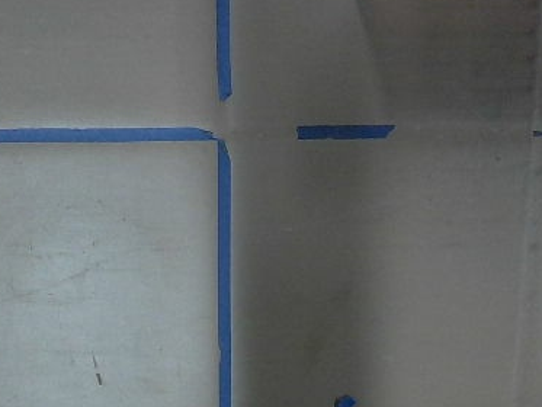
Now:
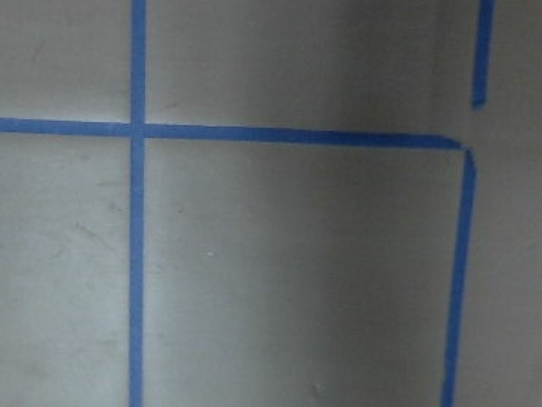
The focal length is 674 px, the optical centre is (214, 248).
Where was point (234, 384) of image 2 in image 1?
[22, 375]
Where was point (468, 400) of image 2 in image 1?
[248, 379]
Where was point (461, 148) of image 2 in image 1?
[214, 139]
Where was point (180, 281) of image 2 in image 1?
out of view
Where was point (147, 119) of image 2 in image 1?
out of view
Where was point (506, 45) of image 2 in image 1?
[244, 42]
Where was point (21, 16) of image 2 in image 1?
out of view
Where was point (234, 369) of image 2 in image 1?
[21, 361]
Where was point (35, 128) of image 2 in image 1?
out of view
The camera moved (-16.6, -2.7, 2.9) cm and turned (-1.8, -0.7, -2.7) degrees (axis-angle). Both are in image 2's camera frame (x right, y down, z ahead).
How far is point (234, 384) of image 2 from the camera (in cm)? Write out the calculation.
Match in image 1: (22, 375)
Lens distortion: small
Corrected for the turn = (22, 375) rotated by (1.8, 0.7, 2.7) degrees = (27, 344)
Parallax in x = 27 − 234 = -207 px
Pixels from centre = 27 − 214 = -187 px
Depth = (focal length × move right − pixels from centre × move ahead) ÷ parallax = (674 × (-16.6) − (-187) × 2.9) ÷ (-207) = (-11188.4 − (-542.3)) ÷ (-207) = -10646.1 ÷ (-207) = 51.4 cm
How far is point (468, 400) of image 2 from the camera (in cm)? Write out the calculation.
Match in image 1: (248, 379)
Lens distortion: small
Corrected for the turn = (248, 379) rotated by (1.8, 0.7, 2.7) degrees = (250, 359)
Parallax in x = 250 − 468 = -218 px
Pixels from centre = 250 − 214 = 36 px
Depth = (focal length × move right − pixels from centre × move ahead) ÷ parallax = (674 × (-16.6) − 36 × 2.9) ÷ (-218) = (-11188.4 − 104.4) ÷ (-218) = -11292.8 ÷ (-218) = 51.8 cm
